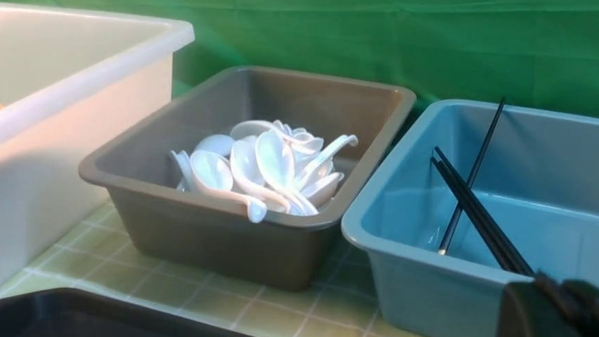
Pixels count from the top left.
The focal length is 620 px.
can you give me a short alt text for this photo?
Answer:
plastic bins of spoons and chopsticks on a tiled surface
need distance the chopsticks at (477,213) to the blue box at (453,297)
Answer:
0.119 m or so.
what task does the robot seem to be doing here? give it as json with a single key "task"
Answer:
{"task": "sorting utensils into bins"}
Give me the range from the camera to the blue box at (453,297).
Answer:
Roughly 0.412 m from the viewpoint.
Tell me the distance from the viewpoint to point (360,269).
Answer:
0.532 m or so.
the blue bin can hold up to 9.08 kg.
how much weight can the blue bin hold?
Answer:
the blue bin can hold up to 9.08 kg.
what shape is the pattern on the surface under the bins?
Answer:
it's a grid of squarish tiles.
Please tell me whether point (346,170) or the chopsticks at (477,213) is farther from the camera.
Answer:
The farther one is point (346,170).
